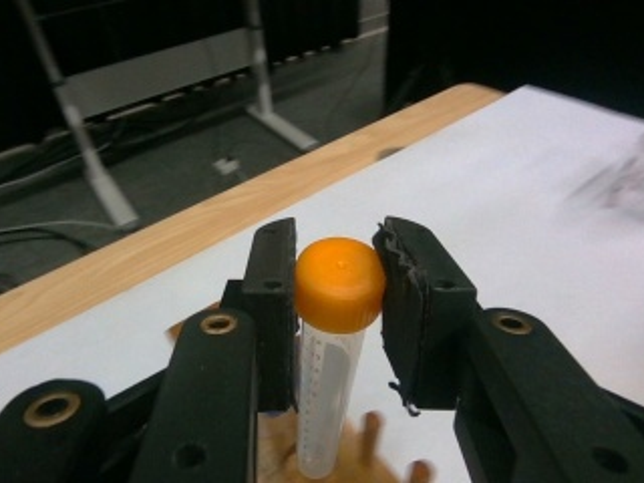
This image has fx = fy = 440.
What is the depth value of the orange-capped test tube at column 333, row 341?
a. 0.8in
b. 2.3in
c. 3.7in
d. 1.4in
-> c
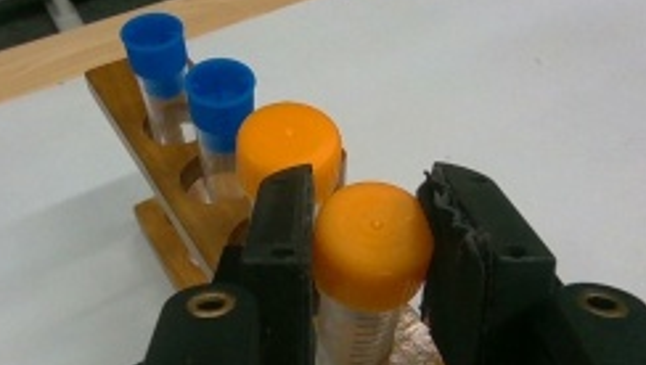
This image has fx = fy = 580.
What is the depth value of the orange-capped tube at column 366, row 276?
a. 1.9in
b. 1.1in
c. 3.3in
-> c
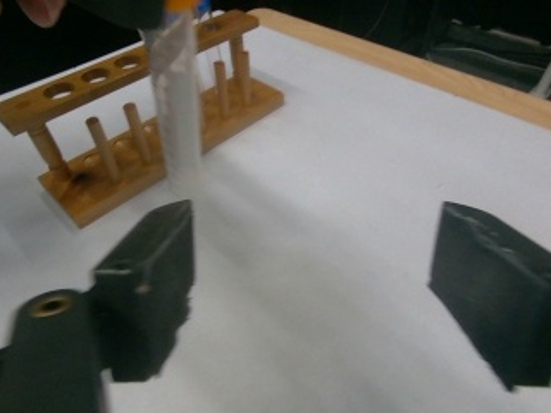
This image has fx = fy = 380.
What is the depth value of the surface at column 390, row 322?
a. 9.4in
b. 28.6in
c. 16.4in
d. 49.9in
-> a
